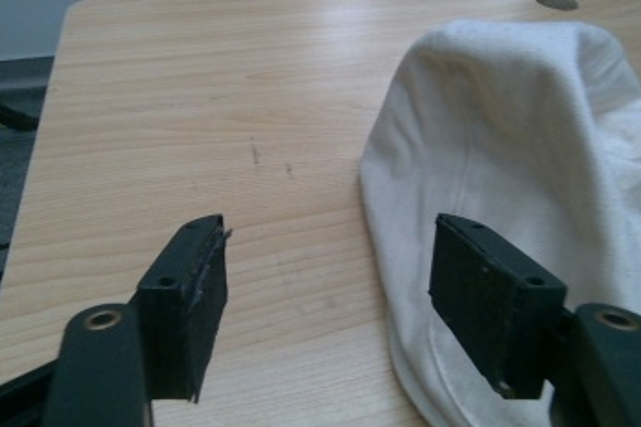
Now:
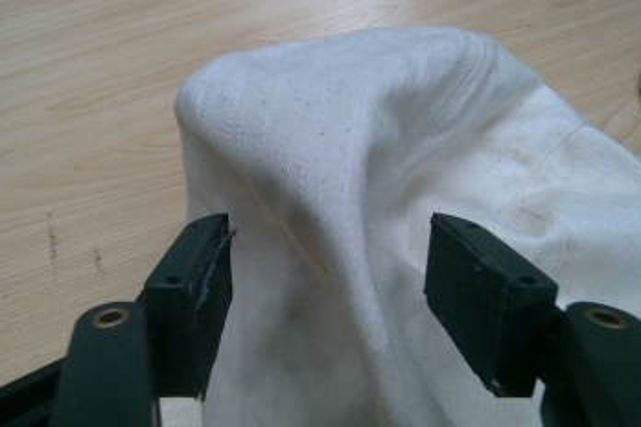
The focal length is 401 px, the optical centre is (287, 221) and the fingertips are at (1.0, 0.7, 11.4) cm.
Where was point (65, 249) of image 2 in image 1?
[264, 160]
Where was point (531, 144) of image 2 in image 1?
[636, 127]
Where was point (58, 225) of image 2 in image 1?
[258, 145]
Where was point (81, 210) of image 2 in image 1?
[275, 139]
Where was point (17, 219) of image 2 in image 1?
[228, 137]
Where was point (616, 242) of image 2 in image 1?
out of view
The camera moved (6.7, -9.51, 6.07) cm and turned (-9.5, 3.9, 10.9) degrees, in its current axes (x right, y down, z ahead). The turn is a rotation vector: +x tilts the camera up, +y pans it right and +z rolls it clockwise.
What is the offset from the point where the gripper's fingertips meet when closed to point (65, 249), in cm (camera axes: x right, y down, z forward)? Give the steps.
Match in image 1: (264, 160)
Lens distortion: small
Without the rotation = (264, 160) rotated by (9.5, -3.9, -10.9) degrees = (217, 98)
Parallax in x = 217 - 65 = 152 px
Pixels from centre = 217 - 287 = -70 px
Depth = (focal length · move right - pixels from centre · move ahead) / parallax = (401 · 6.7 - (-70) · 6.07) / 152 = (2686.7 - (-424.9)) / 152 = 3111.6 / 152 = 20.5 cm
Right of the camera ≈ -11.5 cm
Down from the camera ≈ 1.5 cm
From the fingertips = (right, down, depth) - fingertips = (-11.5, 1.5, 20.5) - (1.0, 0.7, 11.4) = (-12.5, 0.8, 9.1) cm
Between the fingers? no
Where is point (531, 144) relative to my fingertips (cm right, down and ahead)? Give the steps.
Match in image 1: (636, 127)
Lens distortion: small
Without the rotation = (636, 127) rotated by (9.5, -3.9, -10.9) degrees = (582, -3)
Parallax in y = -3 - 144 = -147 px
Pixels from centre = -3 - 221 = -224 px
Depth = (focal length · move down - pixels from centre · move ahead) / parallax = (401 · (-9.51) - (-224) · 6.07) / (-147) = (-3813.51 - (-1359.68)) / (-147) = -2453.83 / (-147) = 16.7 cm
Right of the camera = (x - centre x) · depth / focal length = (531 - 287) · 16.7 / 401 = 10.2 cm
Down from the camera = (y - centre y) · depth / focal length = (144 - 221) · 16.7 / 401 = -3.2 cm
From the fingertips = (right, down, depth) - fingertips = (10.2, -3.2, 16.7) - (1.0, 0.7, 11.4) = (9.2, -3.9, 5.3) cm
Between the fingers? no
